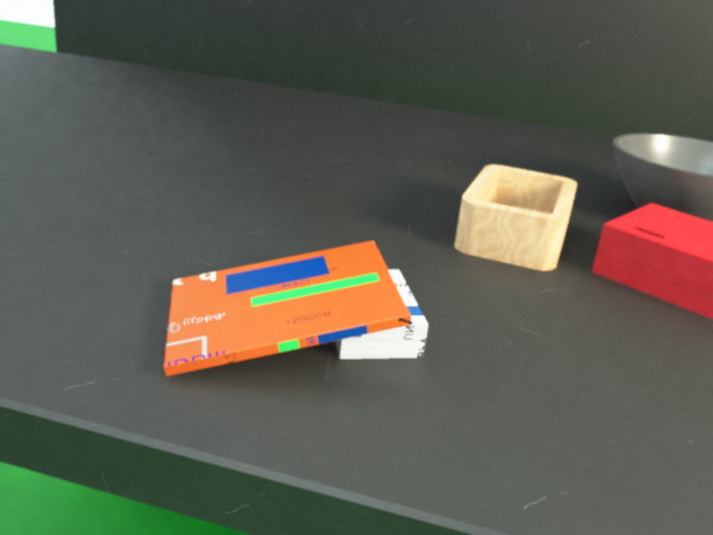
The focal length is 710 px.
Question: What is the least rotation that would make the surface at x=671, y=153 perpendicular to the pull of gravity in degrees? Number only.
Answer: 63

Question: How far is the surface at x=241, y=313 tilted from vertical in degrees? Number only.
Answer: 77

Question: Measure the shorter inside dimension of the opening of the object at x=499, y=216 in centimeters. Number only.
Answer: 4

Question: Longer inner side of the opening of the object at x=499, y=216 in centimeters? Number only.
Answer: 7

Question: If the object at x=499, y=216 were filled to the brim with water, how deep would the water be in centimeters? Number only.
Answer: 2

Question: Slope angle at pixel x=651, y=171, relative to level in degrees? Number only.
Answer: 69

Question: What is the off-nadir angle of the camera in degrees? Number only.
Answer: 65

